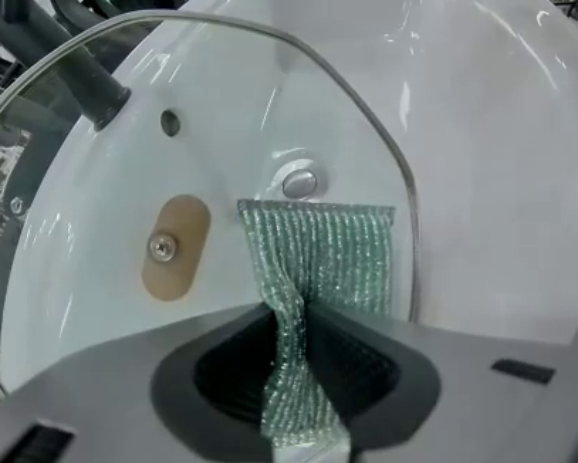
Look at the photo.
please estimate depth for the surface at (338,142)
[a] 19.5 cm
[b] 33.1 cm
Answer: [a]
What depth does the camera see the surface at (345,110) at?
[a] 10.9 cm
[b] 20.1 cm
Answer: [b]
Camera-to-surface at (331,388) range?
[a] 9.5 cm
[b] 4.8 cm
Answer: [a]
what's the gap in depth from the surface at (280,328) to the surface at (475,152)
[a] 1.0 cm
[b] 1.5 cm
[c] 2.5 cm
[d] 4.0 cm
Answer: [d]
